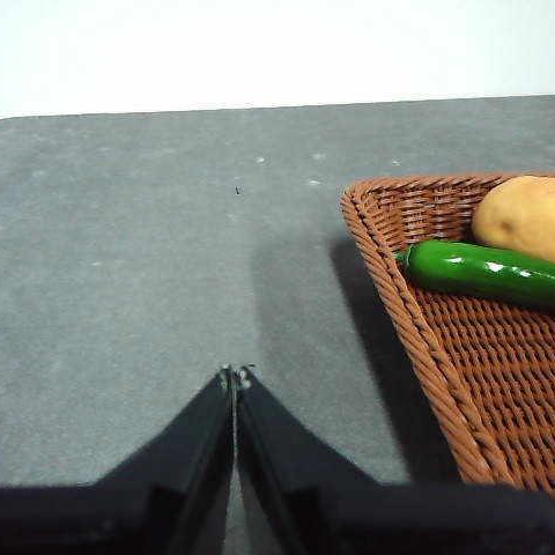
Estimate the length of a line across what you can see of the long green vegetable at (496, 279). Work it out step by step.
Actual size: about 3.0 cm
Opposite edges: (492, 299), (503, 250)
Size in pixels = sqrt((503 - 492)^2 + (299 - 250)^2) = 50 px
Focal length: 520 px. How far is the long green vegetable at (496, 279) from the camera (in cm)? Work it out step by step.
Depth = focal length * actual size / size in pixels = 520 * 3.0 / 50 = 31.2 cm
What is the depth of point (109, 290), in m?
0.375
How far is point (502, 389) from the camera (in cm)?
27.1
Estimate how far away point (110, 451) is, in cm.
26.1
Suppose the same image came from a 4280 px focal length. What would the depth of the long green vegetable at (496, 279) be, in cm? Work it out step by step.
Depth = focal length * actual size / size in pixels = 4280 * 3.0 / 50 = 256.8 cm
